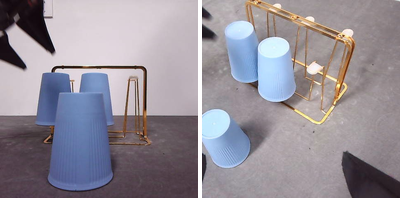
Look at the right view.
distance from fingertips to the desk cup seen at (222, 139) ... 23 centimetres
